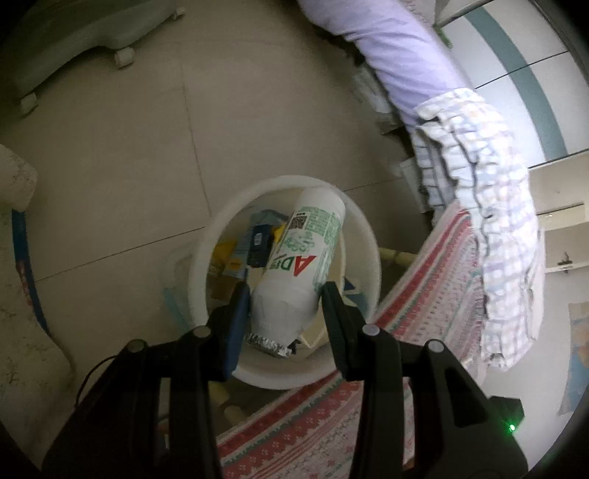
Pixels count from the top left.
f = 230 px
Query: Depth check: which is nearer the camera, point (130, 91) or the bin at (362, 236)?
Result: The bin at (362, 236)
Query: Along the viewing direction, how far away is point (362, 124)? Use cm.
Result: Roughly 71 centimeters
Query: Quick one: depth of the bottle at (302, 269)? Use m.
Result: Roughly 0.11 meters
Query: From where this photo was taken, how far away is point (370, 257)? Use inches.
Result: Roughly 9 inches
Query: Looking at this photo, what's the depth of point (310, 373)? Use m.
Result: Roughly 0.17 meters
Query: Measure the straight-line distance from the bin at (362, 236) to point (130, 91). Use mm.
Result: Roughly 590 millimeters
